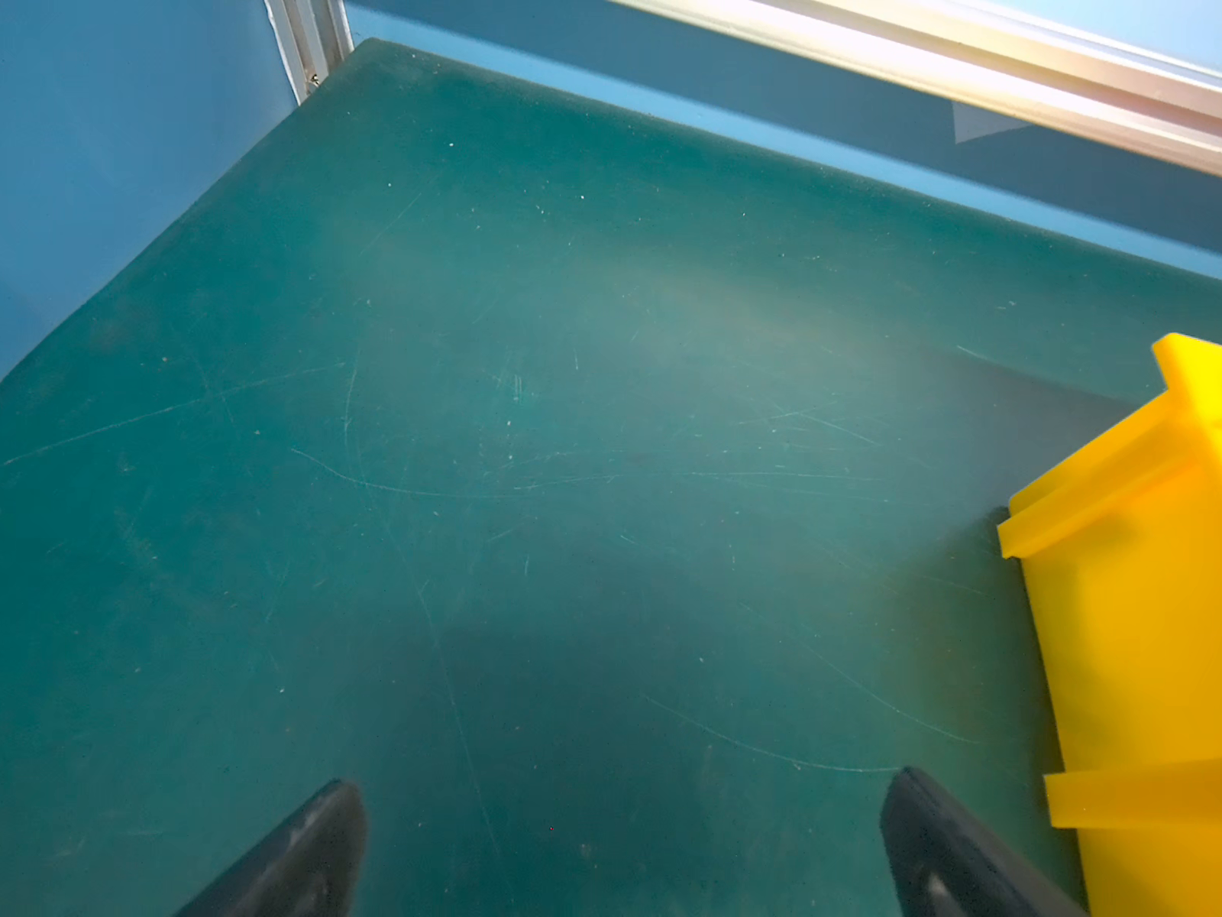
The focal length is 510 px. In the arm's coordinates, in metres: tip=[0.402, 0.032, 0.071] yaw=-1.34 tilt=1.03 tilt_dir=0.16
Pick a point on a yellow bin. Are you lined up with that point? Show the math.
Yellow bin: pixel (1200, 666)
Where the gripper would land if lowered vertically: (585, 807)
Error right in the image: about 0.151 m
Error up in the image: about 0.027 m
Image right, in the arm's axes = (cos(yaw), sin(yaw)) = (cos(-1.34), sin(-1.34)) = (0.229, -0.973)
Image up, in the arm's axes = (-sin(yaw), cos(yaw)) = (0.973, 0.229)
Move = error right * image right + error up * image up = 0.151 * (0.229, -0.973) + 0.027 * (0.973, 0.229) = (0.061, -0.141) m
Goal = tip + move = (0.402, 0.032) + (0.061, -0.141) = (0.463, -0.109) m
Distance to move = sqrt(0.061^2 + (-0.141)^2) = 0.154 m
Lined up (within 0.02 m)? 0.154 >= 0.02, so no
